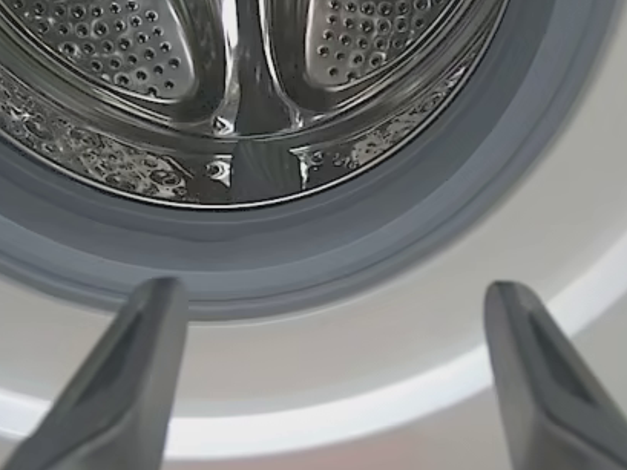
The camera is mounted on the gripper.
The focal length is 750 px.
**What is the depth value of the spot at pixel <439, 92>? (in centimetres)**
34.3 centimetres

**is the camera less than 30 centimetres away from the spot at pixel <339, 219>**
No

**The spot at pixel <224, 435> — depth? (in centimetres)**
40.7 centimetres

